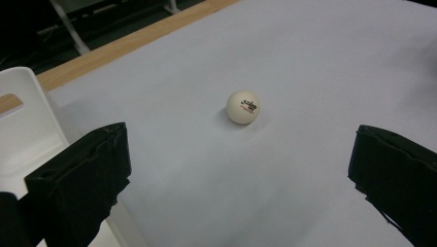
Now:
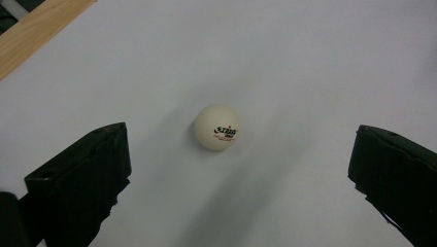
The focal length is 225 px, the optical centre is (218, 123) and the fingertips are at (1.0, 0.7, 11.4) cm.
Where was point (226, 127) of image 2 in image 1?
[249, 101]
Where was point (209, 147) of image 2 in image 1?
[235, 120]
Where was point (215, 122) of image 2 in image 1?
[242, 98]
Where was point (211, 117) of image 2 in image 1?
[239, 96]
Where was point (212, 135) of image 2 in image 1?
[239, 105]
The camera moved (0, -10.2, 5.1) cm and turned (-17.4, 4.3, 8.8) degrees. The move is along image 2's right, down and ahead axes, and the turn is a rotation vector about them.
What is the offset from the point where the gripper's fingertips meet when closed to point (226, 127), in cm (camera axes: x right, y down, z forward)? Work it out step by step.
Same point in image 1: (249, 101)
Lens distortion: small
With the camera's turn undone = (249, 101) rotated by (17.4, -4.3, -8.8) degrees = (224, 25)
Shift in y = 25 - 127 = -102 px
Pixels from centre = 25 - 123 = -98 px
Depth = (focal length * move down - pixels from centre * move ahead) / shift = (225 * (-10.2) - (-98) * 5.1) / (-102) = (-2295 - (-499.8)) / (-102) = -1795.2 / (-102) = 17.6 cm
Right of the camera = (x - centre x) * depth / focal length = (226 - 218) * 17.6 / 225 = 0.6 cm
Down from the camera = (y - centre y) * depth / focal length = (127 - 123) * 17.6 / 225 = 0.3 cm
From the fingertips = (right, down, depth) - fingertips = (0.6, 0.3, 17.6) - (1.0, 0.7, 11.4) = (-0.4, -0.4, 6.2) cm
If I closed now, would that point be between the fingertips? no
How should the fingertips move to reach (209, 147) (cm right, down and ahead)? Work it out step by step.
Same point in image 1: (235, 120)
Lens distortion: small
With the camera's turn undone = (235, 120) rotated by (17.4, -4.3, -8.8) degrees = (212, 48)
Shift in y = 48 - 147 = -99 px
Pixels from centre = 48 - 123 = -75 px
Depth = (focal length * move down - pixels from centre * move ahead) / shift = (225 * (-10.2) - (-75) * 5.1) / (-99) = (-2295 - (-382.5)) / (-99) = -1912.5 / (-99) = 19.3 cm
Right of the camera = (x - centre x) * depth / focal length = (209 - 218) * 19.3 / 225 = -0.8 cm
Down from the camera = (y - centre y) * depth / focal length = (147 - 123) * 19.3 / 225 = 2.1 cm
From the fingertips = (right, down, depth) - fingertips = (-0.8, 2.1, 19.3) - (1.0, 0.7, 11.4) = (-1.8, 1.4, 7.9) cm
If I closed now, would that point be between the fingertips? no
